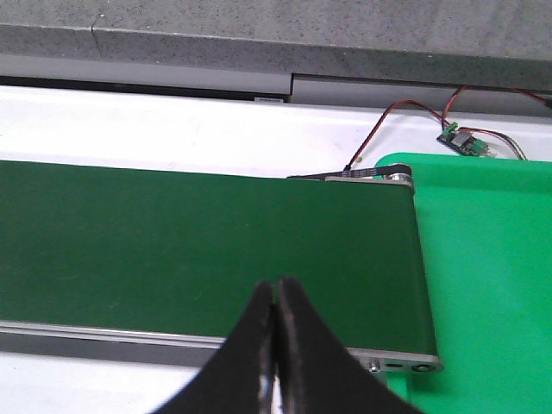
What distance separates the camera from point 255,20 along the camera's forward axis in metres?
0.493

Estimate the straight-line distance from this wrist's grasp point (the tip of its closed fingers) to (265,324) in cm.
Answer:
3.1

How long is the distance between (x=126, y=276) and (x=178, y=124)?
24.6 centimetres

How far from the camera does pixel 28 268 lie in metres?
0.322

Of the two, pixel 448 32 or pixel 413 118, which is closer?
pixel 448 32

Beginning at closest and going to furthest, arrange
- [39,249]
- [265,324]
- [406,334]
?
[265,324] → [406,334] → [39,249]

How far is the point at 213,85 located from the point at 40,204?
0.266 metres

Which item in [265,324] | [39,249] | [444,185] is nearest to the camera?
[265,324]

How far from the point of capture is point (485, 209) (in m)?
0.439

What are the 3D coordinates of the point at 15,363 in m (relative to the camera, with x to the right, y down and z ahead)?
(-0.206, 0.133, 0.341)

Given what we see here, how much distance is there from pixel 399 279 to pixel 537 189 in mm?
233

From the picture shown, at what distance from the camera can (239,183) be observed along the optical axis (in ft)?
1.232

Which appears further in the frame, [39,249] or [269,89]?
[269,89]

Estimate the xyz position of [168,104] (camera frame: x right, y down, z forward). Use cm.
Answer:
(-13.2, -11.6, 53.8)

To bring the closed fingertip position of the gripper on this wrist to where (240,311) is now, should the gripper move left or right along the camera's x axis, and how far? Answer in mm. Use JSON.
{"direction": "left", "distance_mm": 27}

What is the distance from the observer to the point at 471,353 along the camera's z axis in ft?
1.141

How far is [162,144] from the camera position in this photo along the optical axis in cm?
49.5

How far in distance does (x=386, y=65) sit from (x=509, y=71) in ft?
0.427

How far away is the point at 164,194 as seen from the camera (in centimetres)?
36.7

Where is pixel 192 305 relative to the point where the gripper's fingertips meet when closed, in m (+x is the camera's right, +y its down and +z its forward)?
(-0.061, 0.046, 0.190)

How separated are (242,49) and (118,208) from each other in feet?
0.759

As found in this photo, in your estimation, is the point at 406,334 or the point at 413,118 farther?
the point at 413,118

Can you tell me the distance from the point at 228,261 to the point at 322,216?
8.7 centimetres

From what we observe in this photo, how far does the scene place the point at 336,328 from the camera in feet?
0.977

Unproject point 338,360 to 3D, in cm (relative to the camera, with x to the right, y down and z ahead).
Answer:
(1.1, 2.8, 7.4)

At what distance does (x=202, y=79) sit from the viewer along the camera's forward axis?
0.537 m

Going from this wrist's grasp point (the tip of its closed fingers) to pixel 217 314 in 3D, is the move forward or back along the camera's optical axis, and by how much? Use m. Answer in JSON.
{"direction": "forward", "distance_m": 0.187}
